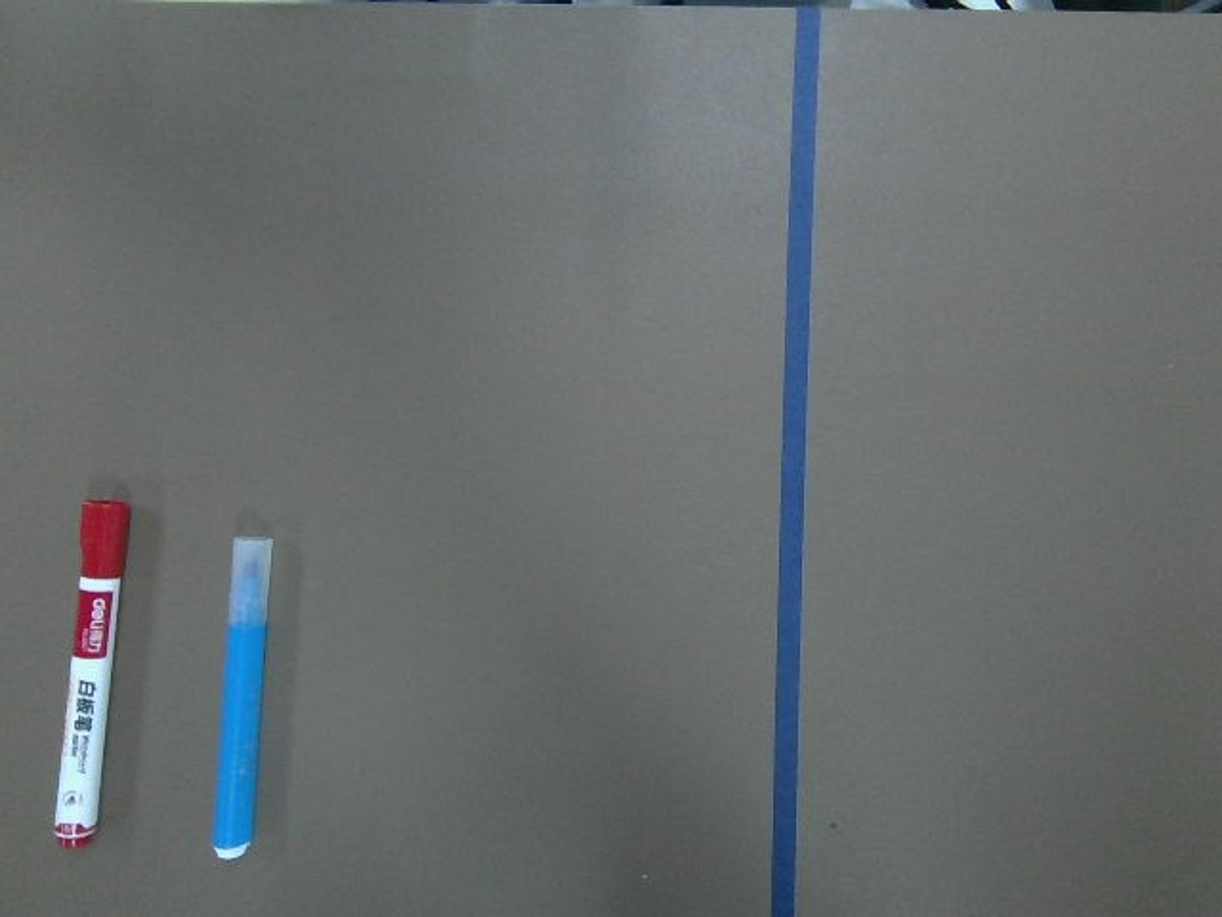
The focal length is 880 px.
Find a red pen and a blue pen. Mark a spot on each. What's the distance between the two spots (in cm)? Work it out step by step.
Red pen: at (104, 516), depth ≈ 35.8 cm
Blue pen: at (252, 553), depth ≈ 36.2 cm
Offset in the image plane ≈ 6.1 cm
Depth offset = 36.2 - 35.8 = 0.4 cm
Straight-line distance = √(offset in the image plane² + depth offset²) = √(6.1² + 0.4²) = 6.1 cm
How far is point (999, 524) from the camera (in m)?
0.374
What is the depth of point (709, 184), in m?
0.369
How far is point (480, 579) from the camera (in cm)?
37.3
